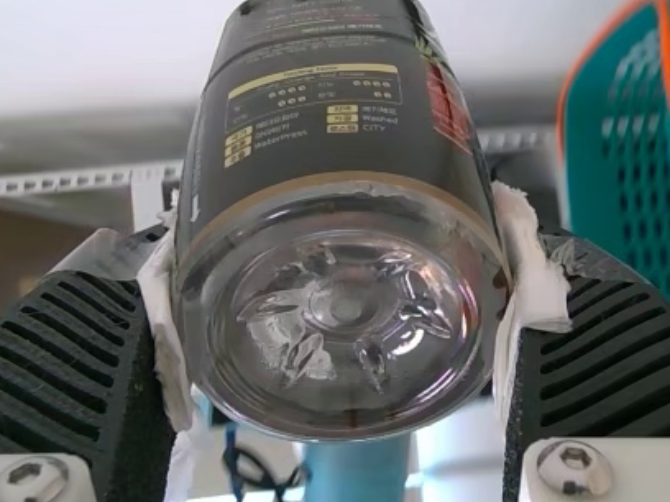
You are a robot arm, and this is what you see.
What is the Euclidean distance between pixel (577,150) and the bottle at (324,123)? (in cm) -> It comes to 72.1 cm.
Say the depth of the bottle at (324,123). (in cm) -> I'd say 10.4 cm.
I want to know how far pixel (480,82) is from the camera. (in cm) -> Pixel (480,82) sits about 110.7 cm away.
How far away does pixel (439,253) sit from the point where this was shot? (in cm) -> The camera is 9.7 cm from pixel (439,253).
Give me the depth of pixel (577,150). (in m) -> The camera is 0.754 m from pixel (577,150).
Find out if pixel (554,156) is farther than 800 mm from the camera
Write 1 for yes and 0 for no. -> 1
